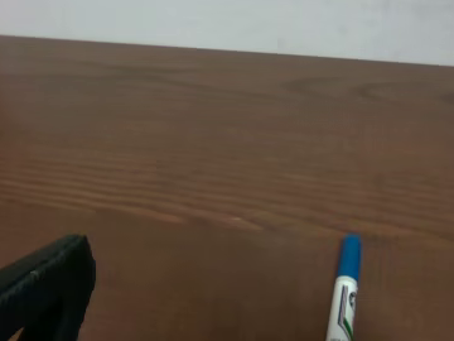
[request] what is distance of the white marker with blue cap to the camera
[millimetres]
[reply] 268 mm.
